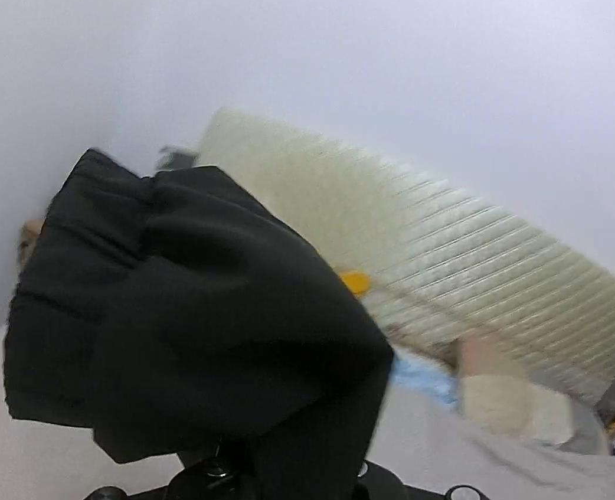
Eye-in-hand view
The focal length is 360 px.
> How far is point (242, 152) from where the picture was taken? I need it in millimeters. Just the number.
1085
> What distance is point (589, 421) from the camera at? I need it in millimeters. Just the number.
811
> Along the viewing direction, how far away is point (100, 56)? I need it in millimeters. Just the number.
974
